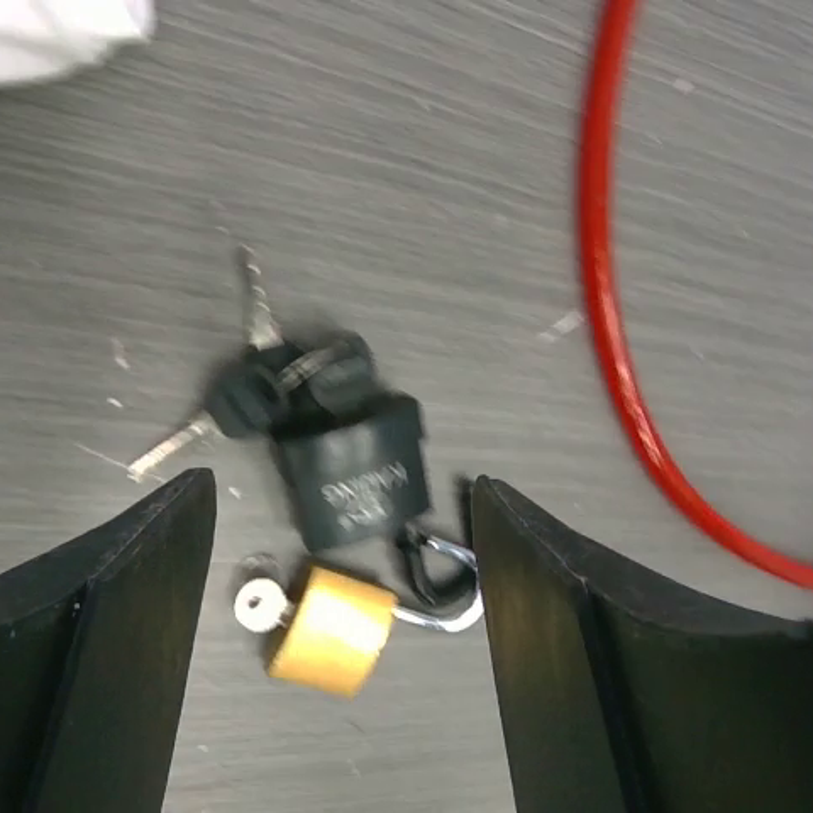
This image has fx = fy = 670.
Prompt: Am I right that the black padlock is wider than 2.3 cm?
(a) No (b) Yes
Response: b

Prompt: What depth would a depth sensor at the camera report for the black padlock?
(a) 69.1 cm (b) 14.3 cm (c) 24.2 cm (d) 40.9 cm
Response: c

